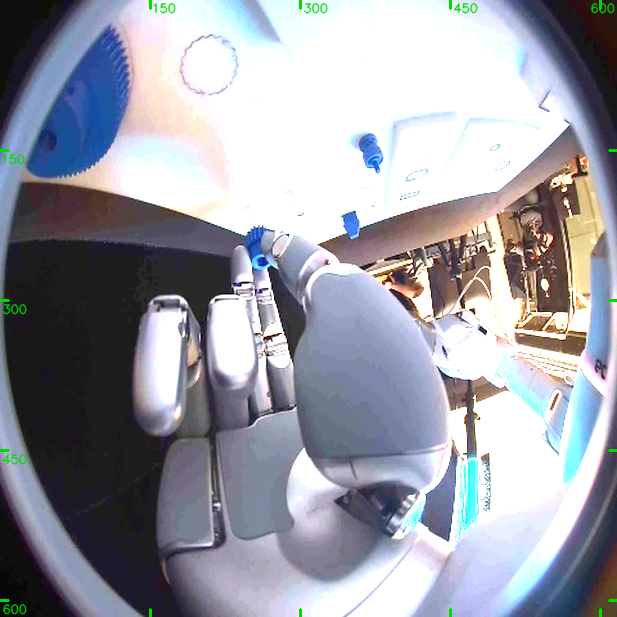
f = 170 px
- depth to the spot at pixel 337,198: 166 mm
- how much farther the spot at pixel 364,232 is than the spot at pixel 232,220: 137 mm
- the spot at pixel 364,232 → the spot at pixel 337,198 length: 146 mm
